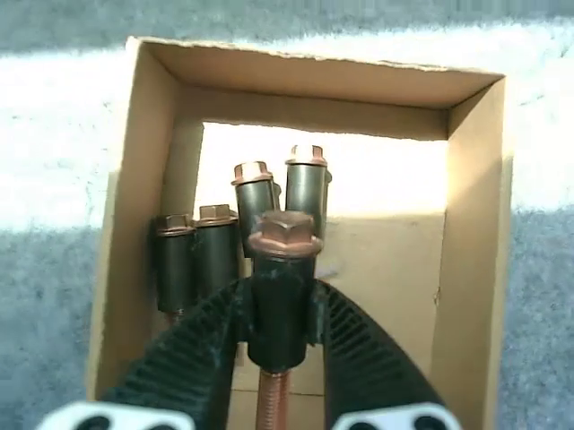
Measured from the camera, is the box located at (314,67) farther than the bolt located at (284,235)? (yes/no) yes
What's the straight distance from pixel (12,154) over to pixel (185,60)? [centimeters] 10.3
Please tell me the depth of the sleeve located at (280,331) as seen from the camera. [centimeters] 11.6
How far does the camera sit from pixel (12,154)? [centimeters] 19.8
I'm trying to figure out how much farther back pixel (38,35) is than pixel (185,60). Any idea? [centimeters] 3.2
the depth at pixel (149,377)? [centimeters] 8.4
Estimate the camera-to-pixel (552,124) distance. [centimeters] 21.1
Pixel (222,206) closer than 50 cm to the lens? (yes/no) yes
